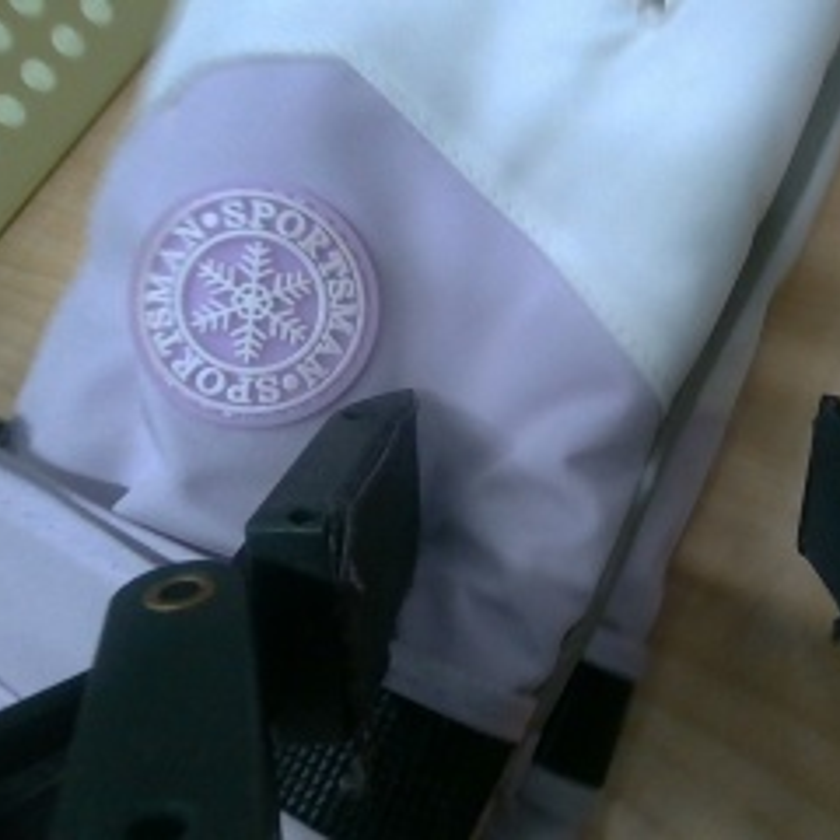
1. Is the strip of image to the left of the round snowflake badge narrower than the strip to its right?
1: yes
2: no
1
2. To approach the round snowflake badge, should a gripper at the image's centre head left or right in the picture?
1: left
2: right
1
